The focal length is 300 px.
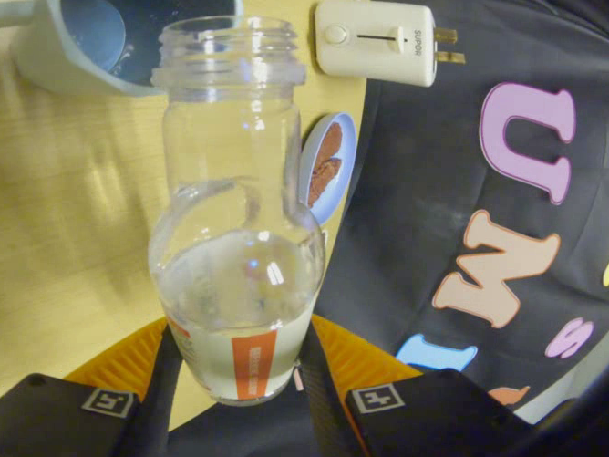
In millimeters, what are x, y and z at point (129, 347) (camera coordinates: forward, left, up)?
(102, 70, -61)

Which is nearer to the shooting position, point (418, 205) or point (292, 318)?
point (292, 318)

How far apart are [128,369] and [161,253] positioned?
5.7 centimetres

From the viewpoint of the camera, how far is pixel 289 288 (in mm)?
92

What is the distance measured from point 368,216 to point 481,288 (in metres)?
0.433

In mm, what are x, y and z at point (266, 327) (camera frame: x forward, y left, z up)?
(93, 11, -37)

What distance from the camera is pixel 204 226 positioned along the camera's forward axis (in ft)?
0.269

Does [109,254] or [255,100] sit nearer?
[255,100]

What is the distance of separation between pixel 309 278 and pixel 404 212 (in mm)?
773

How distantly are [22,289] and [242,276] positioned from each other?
0.201 meters

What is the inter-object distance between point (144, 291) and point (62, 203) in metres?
0.139

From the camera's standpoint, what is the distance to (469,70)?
1.965 feet

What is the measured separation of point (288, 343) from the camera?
109 mm

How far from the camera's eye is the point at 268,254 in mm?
87

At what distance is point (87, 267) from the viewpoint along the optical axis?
19.5 centimetres

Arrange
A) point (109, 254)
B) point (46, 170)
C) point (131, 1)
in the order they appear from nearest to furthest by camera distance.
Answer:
point (131, 1)
point (46, 170)
point (109, 254)

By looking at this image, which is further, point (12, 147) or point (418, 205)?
point (418, 205)

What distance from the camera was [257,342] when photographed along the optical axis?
0.315ft

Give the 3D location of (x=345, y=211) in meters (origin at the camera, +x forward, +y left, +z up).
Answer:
(0.904, -0.125, 0.058)

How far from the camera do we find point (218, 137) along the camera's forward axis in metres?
0.070

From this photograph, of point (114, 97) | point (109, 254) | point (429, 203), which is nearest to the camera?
point (114, 97)

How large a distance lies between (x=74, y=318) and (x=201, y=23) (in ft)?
0.903

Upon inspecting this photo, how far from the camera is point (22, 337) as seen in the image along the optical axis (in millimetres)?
150
